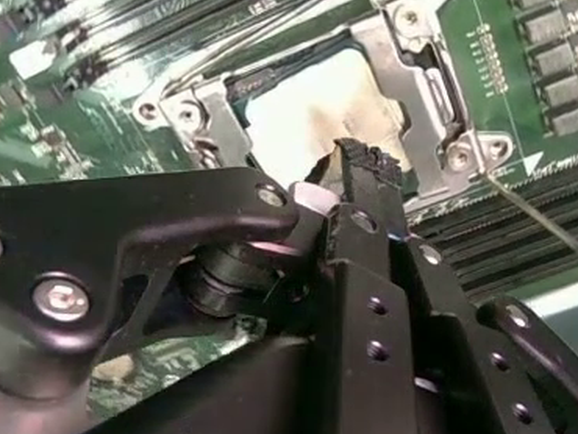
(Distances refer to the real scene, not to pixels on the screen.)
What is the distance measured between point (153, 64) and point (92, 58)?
17 millimetres

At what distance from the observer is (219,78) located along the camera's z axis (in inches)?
7.09

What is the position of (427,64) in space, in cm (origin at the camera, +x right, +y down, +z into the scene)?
(4.0, -4.4, 17.8)

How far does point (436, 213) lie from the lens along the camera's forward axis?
20.5cm

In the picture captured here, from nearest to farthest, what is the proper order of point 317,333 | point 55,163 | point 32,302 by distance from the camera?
point 32,302 < point 317,333 < point 55,163

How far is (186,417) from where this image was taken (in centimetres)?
6.8

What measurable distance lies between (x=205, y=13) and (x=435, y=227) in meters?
0.10

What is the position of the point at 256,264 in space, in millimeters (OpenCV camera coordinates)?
(-5, 8, 108)

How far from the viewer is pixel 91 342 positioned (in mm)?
68

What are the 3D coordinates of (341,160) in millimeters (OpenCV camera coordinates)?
(13, -14, 151)

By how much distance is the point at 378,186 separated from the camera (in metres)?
0.14

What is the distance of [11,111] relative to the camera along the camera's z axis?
19.3 centimetres

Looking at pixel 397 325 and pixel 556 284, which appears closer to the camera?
pixel 397 325

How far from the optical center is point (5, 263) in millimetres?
70

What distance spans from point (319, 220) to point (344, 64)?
2.56 inches

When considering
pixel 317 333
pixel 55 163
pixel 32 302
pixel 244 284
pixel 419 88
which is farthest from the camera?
pixel 55 163

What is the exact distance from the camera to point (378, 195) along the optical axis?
0.14 meters

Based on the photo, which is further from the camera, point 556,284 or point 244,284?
point 556,284

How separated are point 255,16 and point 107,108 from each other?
54 millimetres

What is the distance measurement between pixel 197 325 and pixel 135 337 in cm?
1.2

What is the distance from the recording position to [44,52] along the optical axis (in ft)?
0.55

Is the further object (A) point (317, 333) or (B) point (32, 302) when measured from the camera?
(A) point (317, 333)

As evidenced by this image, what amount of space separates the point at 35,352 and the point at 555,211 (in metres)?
0.18
